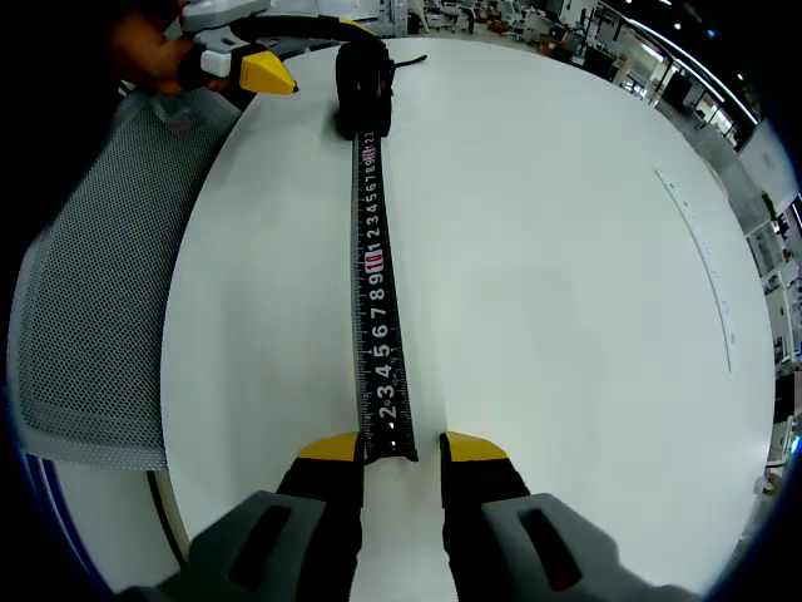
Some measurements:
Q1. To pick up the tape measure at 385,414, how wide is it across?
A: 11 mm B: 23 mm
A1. B

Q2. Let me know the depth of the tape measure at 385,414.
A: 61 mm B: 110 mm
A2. B

